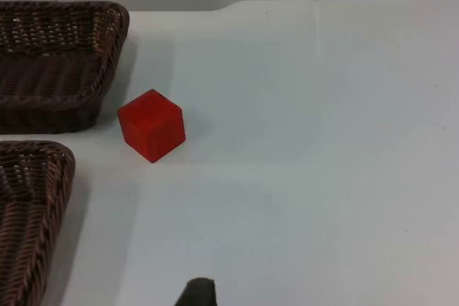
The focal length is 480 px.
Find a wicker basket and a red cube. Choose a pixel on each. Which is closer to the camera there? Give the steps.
Wicker basket: pixel (52, 52), depth ≈ 63.3 cm
Red cube: pixel (151, 119), depth ≈ 49.8 cm
Depths: 49.8 < 63.3
Closer to the camera: red cube
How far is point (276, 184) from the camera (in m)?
0.497
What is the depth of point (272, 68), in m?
0.622
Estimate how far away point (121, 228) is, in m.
0.468
